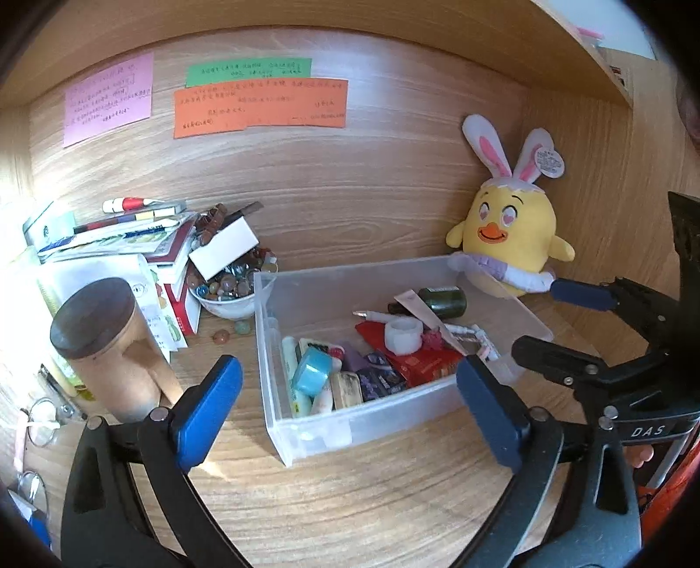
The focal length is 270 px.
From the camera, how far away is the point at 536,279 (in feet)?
0.938

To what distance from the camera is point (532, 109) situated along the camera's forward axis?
306 mm

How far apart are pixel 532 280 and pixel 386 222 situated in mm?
223

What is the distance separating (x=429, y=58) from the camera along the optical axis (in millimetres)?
257

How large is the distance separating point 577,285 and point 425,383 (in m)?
0.152

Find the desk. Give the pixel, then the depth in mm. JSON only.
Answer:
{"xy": [372, 503], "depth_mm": 149}

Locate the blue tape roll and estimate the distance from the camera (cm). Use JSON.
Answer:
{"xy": [312, 370], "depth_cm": 19.4}

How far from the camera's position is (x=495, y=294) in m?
0.275

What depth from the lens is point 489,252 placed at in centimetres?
32.8

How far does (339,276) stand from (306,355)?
0.100 meters

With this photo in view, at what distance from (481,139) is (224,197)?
364 millimetres

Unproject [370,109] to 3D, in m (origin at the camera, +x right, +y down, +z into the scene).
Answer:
(0.025, -0.219, 0.286)

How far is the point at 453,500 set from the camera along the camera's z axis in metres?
0.147

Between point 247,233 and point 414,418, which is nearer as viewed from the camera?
point 414,418

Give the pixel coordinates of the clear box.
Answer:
(394, 420)

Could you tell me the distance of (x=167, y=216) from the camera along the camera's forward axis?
222 millimetres

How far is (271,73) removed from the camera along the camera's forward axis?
0.225m

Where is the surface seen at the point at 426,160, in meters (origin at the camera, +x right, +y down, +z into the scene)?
(0.109, -0.177, 0.349)

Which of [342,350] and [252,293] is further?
[252,293]
